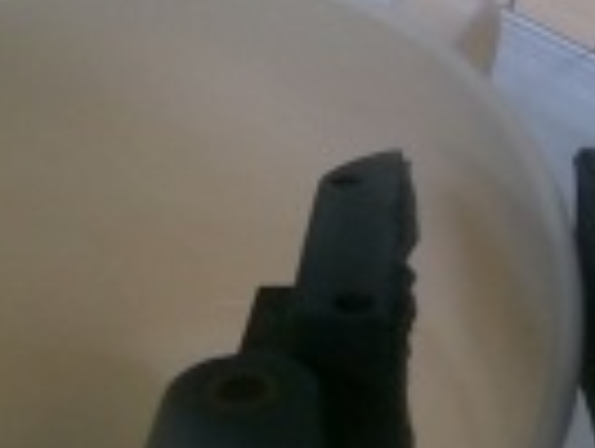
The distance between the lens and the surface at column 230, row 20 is 12.7 centimeters.
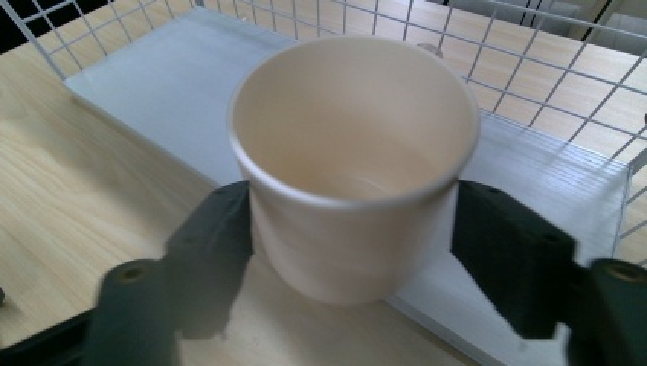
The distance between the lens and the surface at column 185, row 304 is 6.9 centimeters.
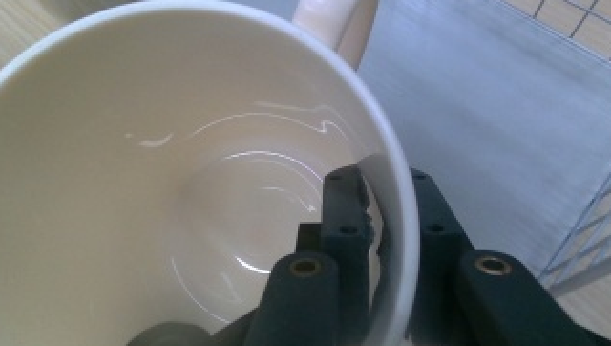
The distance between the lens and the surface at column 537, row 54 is 22.8 centimeters.
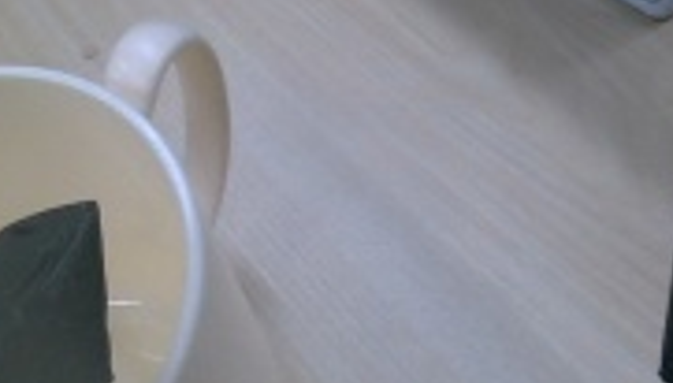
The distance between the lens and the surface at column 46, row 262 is 8.3 centimeters.
